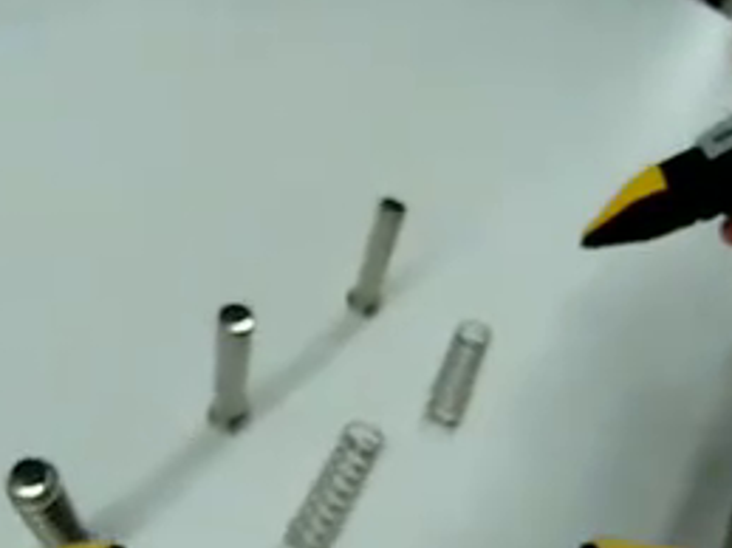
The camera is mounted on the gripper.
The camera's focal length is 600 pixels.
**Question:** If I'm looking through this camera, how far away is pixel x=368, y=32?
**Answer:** 52.3 cm

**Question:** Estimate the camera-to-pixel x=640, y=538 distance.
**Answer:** 21.3 cm

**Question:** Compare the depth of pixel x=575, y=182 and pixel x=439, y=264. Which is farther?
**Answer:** pixel x=575, y=182

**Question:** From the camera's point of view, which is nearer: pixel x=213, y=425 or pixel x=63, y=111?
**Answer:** pixel x=213, y=425

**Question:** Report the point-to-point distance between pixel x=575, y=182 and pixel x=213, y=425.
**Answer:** 30.6 cm

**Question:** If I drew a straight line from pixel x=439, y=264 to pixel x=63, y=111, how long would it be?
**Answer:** 25.3 cm

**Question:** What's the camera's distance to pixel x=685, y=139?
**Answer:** 52.8 cm

